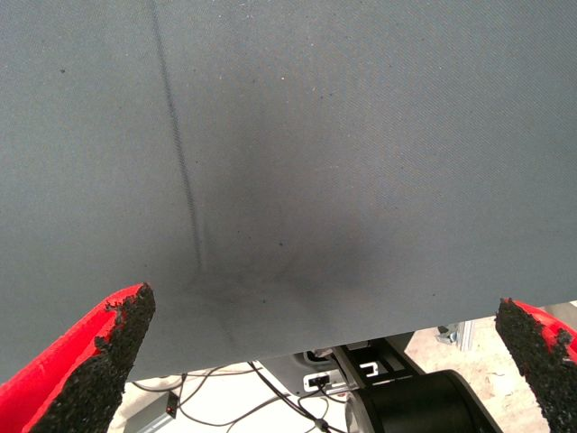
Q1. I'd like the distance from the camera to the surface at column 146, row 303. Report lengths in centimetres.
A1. 9.3 centimetres

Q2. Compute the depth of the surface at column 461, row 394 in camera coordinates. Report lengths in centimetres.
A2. 46.4 centimetres

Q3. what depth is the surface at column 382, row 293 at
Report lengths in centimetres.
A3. 21.9 centimetres

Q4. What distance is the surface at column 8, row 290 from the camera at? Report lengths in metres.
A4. 0.180 metres

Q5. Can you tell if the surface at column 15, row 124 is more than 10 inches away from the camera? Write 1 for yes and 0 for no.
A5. 0

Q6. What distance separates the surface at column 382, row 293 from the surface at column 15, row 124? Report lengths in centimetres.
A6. 21.0 centimetres

